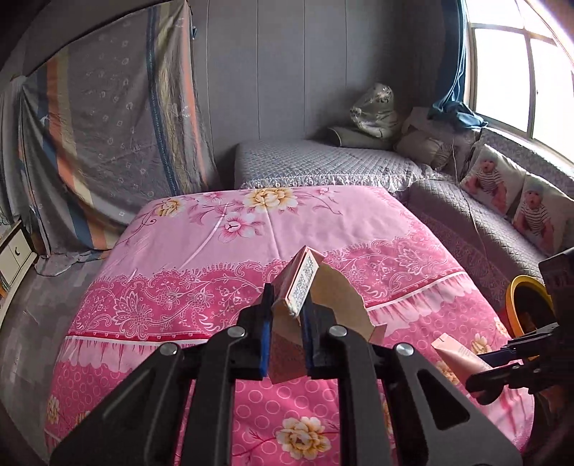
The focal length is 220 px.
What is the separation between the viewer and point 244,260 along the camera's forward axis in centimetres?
35.2

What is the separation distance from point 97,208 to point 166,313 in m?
1.449

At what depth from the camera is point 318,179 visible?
100.6 centimetres

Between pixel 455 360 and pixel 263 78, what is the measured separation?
1.941m

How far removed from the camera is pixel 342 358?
2.61 inches

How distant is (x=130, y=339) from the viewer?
0.214 metres

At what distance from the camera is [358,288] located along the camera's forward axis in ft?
1.007

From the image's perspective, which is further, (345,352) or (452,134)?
(452,134)

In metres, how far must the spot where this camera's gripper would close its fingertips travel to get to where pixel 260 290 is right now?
0.184

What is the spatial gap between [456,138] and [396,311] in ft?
5.645

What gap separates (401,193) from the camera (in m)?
1.122

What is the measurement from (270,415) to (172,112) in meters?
1.386

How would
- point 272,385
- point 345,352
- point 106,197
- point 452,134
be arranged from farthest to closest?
1. point 452,134
2. point 106,197
3. point 272,385
4. point 345,352

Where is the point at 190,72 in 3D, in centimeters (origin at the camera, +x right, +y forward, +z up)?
(-57.9, 96.5, 96.3)

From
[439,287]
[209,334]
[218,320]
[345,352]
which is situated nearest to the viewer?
[345,352]

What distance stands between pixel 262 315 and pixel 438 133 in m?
1.949

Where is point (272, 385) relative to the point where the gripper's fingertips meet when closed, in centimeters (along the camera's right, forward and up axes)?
(-1.5, 6.1, -12.5)

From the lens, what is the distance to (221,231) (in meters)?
0.421

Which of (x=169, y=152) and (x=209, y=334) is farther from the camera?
(x=169, y=152)

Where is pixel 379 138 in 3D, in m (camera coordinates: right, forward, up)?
(0.800, 1.669, 0.815)

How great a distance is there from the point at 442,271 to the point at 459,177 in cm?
136.3

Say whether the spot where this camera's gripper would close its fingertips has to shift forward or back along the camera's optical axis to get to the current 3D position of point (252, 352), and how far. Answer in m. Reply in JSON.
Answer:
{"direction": "back", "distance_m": 0.061}

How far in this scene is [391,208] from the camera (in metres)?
0.488

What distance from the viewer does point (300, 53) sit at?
138.9cm

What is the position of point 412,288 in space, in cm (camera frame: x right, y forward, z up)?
(19.4, 29.4, -8.5)

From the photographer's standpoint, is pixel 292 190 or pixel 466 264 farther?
pixel 466 264

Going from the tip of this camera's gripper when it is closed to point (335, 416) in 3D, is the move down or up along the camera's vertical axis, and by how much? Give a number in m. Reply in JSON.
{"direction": "down", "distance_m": 0.147}
